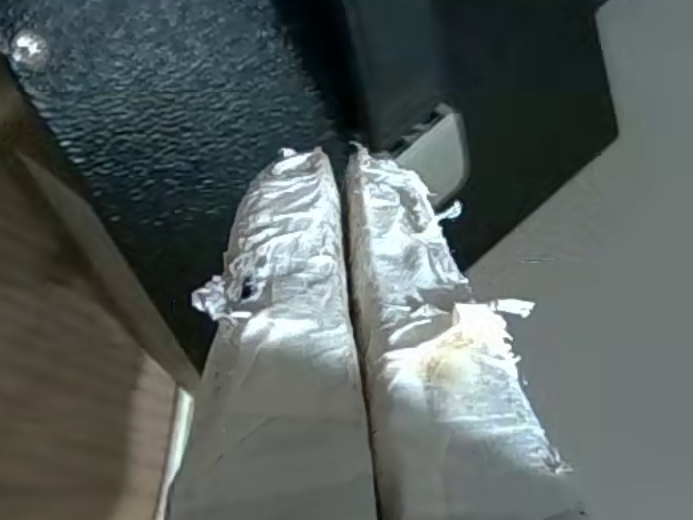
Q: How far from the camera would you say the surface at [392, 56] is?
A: about 21.7 centimetres
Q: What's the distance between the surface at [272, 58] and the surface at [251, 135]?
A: about 1.9 centimetres
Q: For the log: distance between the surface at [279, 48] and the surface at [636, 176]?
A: about 30.0 centimetres
